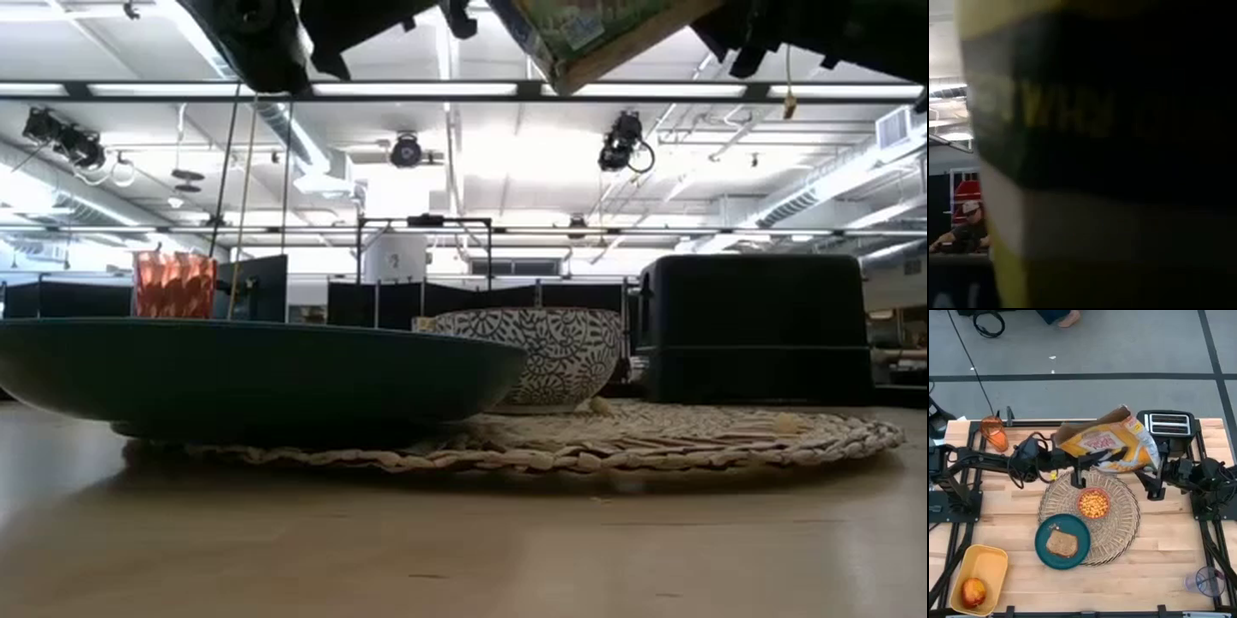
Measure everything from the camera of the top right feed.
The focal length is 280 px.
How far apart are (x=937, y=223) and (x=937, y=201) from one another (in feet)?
1.310

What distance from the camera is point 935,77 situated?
3775 millimetres

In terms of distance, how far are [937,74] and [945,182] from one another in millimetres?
1642

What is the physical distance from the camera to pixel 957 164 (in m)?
4.555

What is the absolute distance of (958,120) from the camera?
462.3 cm

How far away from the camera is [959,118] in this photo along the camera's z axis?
4.602 meters

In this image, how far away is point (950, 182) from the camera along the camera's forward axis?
4.260 metres

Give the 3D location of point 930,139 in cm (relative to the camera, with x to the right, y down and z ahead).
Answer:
(-258.3, -25.2, 460.9)

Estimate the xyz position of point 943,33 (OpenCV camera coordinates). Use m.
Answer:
(-1.537, -1.319, 2.998)

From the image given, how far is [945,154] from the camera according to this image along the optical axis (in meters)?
4.691

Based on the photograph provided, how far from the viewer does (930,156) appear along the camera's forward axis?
4639 mm

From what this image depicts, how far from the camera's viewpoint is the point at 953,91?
3.867m

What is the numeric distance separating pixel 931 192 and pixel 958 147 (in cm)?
97.1

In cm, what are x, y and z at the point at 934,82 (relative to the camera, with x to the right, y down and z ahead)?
(-205.8, -98.9, 378.1)

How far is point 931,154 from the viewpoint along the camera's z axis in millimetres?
4670
